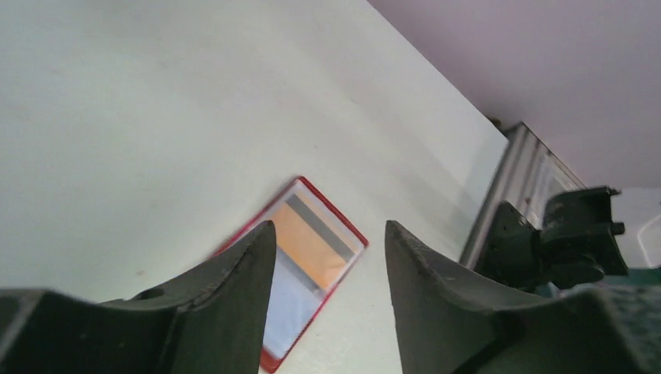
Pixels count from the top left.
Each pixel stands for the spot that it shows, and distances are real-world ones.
Q1. How far is point <50, 16> from point <357, 120>? No need to be exact. Reply in plain English.
A1. Between point <50, 16> and point <357, 120>, the distance is 13in.

Q2. Depth estimate for point <186, 88>, please. No need to be exact. Reply in plain English.
A2. From where the picture was taken, point <186, 88> is about 14in away.

Q3. I'd like to know the distance between point <186, 88> and point <155, 249>. No need to be exact. Reply in plain English.
A3. Measured in 3D, the distance from point <186, 88> to point <155, 249> is 7in.

Q4. Estimate how far from the lens point <155, 249> is. No need to be exact. Reply in plain English.
A4. Measured from the camera, point <155, 249> is 11in away.

Q5. Point <591, 79>: how much farther than point <357, 120>? No need to be exact. Reply in plain English.
A5. Point <591, 79> is farther from the camera than point <357, 120> by 4in.

Q6. Tell me the distance from the camera to point <430, 70>. No need to be exact. Reply in plain English.
A6. The z-distance from the camera to point <430, 70> is 22in.

Q7. Would you say point <353, 170> sits under 10in away from the camera? (Y/N)
A7. N.

